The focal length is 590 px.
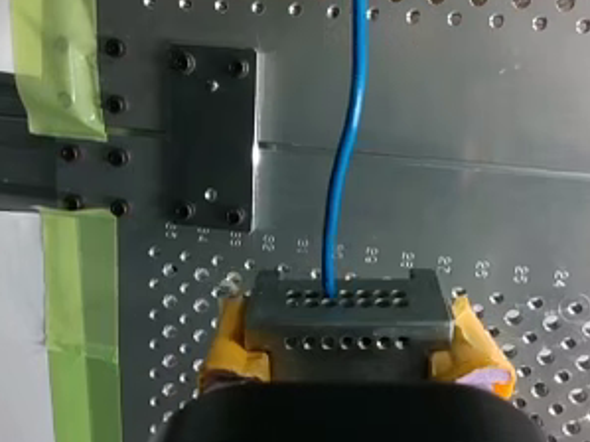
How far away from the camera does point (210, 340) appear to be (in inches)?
14.40

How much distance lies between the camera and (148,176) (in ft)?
1.15

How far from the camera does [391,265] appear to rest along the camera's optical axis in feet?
1.07

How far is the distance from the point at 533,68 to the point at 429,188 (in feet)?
0.25

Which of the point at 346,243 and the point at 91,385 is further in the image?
the point at 91,385

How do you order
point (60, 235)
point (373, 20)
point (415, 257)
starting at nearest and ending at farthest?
point (373, 20), point (415, 257), point (60, 235)

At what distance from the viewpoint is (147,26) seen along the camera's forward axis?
12.97 inches

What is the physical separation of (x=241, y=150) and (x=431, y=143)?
0.336ft

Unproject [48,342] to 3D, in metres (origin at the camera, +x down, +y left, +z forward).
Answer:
(0.079, 0.159, 0.397)

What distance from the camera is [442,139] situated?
0.30 meters

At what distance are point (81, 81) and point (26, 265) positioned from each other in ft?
0.41

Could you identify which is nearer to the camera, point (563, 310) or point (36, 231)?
point (563, 310)

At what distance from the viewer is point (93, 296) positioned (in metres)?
0.38

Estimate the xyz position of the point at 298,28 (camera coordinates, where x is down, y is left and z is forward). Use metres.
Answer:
(-0.099, -0.002, 0.309)

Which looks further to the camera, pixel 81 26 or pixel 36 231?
pixel 36 231

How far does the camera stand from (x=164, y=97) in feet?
1.10

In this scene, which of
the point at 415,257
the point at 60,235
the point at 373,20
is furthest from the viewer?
the point at 60,235

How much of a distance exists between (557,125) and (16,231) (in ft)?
1.05

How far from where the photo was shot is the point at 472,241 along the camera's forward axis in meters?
0.31

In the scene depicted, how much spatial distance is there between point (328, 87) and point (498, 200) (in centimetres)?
10.6

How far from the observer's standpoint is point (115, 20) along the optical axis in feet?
1.09

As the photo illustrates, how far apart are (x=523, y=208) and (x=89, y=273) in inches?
10.19

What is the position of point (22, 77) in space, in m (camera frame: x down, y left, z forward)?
(-0.080, 0.153, 0.350)
